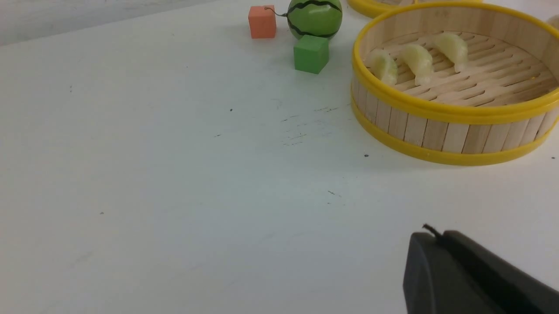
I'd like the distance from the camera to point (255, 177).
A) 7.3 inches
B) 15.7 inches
B

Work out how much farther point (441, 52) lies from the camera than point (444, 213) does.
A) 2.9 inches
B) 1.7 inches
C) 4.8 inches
C

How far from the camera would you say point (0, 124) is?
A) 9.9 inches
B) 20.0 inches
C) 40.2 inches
B

